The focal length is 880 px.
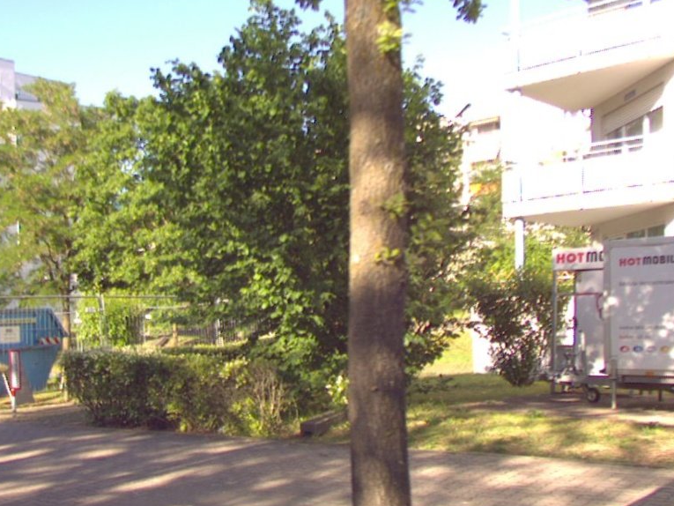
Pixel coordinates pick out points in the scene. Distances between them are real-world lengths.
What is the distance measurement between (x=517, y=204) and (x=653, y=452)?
1208 centimetres

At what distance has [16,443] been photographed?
10.2 m

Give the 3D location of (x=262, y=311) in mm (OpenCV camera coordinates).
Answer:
(-1116, 847, 13052)

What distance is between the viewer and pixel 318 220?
11.6 metres

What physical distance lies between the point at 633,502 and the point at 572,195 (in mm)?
13725

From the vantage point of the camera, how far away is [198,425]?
10650 mm

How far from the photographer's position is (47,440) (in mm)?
10395

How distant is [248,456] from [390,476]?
73.8 inches

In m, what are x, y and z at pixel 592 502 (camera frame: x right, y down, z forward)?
(1.76, 1.70, 6.36)

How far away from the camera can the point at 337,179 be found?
35.3 feet

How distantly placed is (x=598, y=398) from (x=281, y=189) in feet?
16.9

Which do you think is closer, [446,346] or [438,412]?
[438,412]

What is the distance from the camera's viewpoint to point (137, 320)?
18841 millimetres

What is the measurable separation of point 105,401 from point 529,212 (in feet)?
38.1

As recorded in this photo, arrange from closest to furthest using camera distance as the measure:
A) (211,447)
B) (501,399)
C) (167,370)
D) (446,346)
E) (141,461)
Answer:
(141,461), (211,447), (167,370), (446,346), (501,399)

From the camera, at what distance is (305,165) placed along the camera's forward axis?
34.1ft

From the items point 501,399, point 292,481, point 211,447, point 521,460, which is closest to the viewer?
point 292,481

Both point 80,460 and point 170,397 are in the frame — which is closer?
point 80,460

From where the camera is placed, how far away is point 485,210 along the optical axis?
1141 cm

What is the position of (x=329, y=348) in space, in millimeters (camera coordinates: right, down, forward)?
(-122, 1194, 11359)

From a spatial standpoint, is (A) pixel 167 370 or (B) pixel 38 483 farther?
(A) pixel 167 370

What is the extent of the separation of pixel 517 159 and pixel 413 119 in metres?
17.0

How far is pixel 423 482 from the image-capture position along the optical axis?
7122 mm
